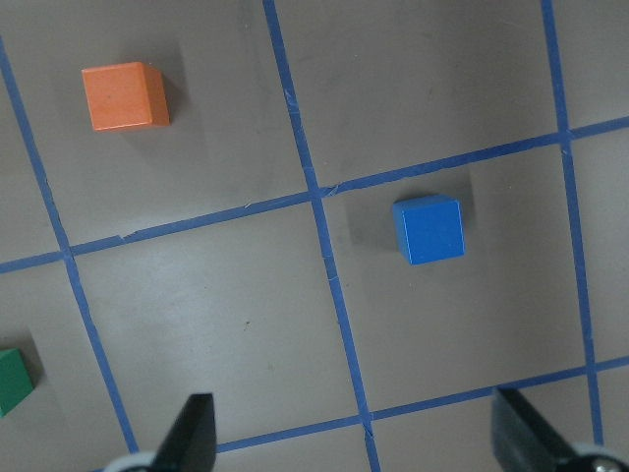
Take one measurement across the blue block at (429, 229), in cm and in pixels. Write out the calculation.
Physical size: about 5.8 cm
Edge pixels: (424, 197), (434, 261)
Size in the image = sqrt((434 - 424)^2 + (261 - 197)^2) = 65 px
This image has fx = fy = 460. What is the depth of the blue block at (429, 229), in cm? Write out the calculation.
Distance from the camera = focal length * physical size / size in the image = 460 * 5.8 / 65 = 41.0 cm
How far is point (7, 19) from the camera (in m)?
0.40
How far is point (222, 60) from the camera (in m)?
0.41
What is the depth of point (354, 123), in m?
0.42
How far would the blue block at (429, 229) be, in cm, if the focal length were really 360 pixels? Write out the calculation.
Distance from the camera = focal length * physical size / size in the image = 360 * 5.8 / 65 = 32.1 cm
